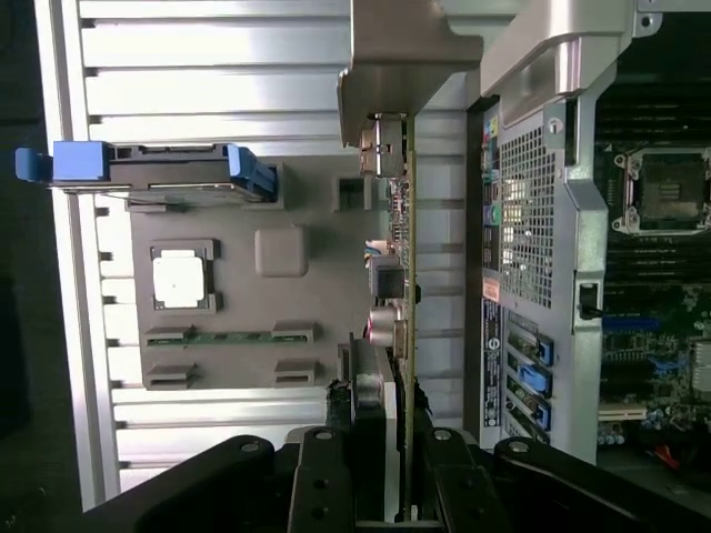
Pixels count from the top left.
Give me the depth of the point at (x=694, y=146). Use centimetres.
37.4 cm.
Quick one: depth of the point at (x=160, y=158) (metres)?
0.234 m.
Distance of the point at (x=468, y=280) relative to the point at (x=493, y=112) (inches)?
5.5 in.
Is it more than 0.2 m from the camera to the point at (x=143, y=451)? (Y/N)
Y.
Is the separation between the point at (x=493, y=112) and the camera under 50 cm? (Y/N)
Y.
